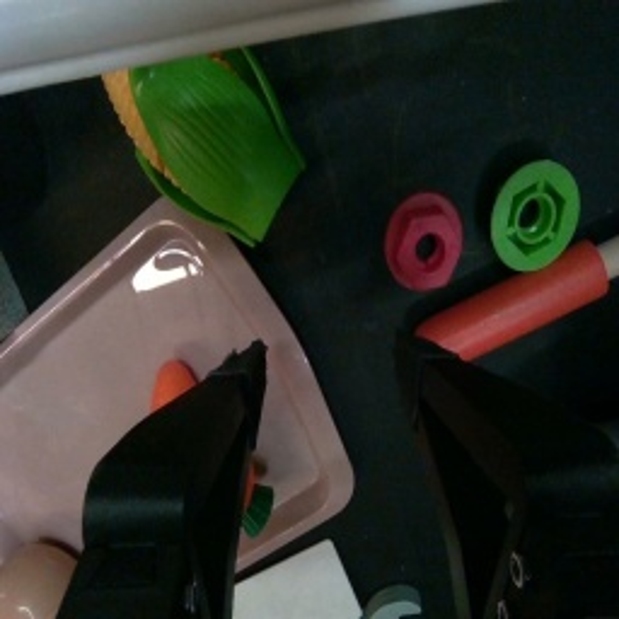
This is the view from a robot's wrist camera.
the depth at the surface at [64, 542] in inches? 9.3 inches
how far away is the surface at [32, 216] from the camera in this shot
Measure in inches. 7.0 inches
How far does the camera sit from the surface at [184, 327] in inches? 7.5 inches
How far from the camera would you say the surface at [504, 305] is in inches? 6.5 inches
